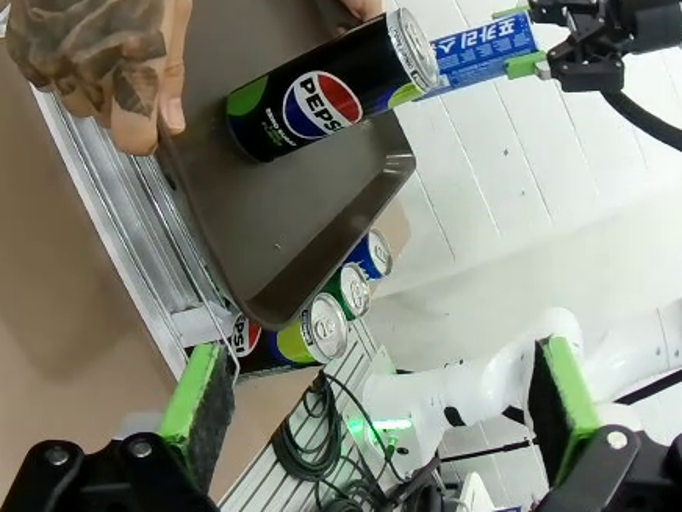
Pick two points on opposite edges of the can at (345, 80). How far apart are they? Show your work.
True size ~ 14.9 cm
Edge pixels: (232, 132), (427, 43)
Apparent size = sqrt((427 - 232)**2 + (132 - 43)**2) = 214 px
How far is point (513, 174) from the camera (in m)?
1.757
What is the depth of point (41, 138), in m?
0.440
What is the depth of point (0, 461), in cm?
30.8
